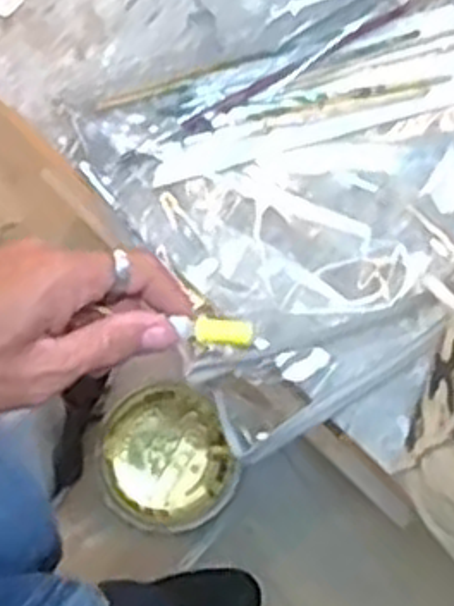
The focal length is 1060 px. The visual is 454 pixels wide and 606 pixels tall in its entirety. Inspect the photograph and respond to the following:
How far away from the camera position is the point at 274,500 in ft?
4.468

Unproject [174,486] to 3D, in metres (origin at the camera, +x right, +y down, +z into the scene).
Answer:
(-0.058, 0.203, 1.201)

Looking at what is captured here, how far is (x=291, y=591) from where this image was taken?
4.503 ft

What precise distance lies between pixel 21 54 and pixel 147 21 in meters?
0.100

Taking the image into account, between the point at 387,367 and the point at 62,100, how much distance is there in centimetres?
30.5

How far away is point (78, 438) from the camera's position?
139.7 centimetres

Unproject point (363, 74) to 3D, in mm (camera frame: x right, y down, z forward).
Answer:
(104, -173, 786)

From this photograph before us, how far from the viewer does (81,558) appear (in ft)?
4.463

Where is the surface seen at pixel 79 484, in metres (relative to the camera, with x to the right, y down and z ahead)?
(-0.190, 0.233, 1.393)

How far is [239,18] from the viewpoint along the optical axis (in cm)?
80.1

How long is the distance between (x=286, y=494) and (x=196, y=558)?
0.458 ft

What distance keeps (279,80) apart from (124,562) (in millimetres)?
779

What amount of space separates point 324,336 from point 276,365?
0.042 metres

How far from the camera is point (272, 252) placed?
782 mm

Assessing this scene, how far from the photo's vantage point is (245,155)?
78.9cm

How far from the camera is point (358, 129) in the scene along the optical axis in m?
0.786

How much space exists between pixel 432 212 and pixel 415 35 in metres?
0.137

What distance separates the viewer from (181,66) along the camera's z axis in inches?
31.38
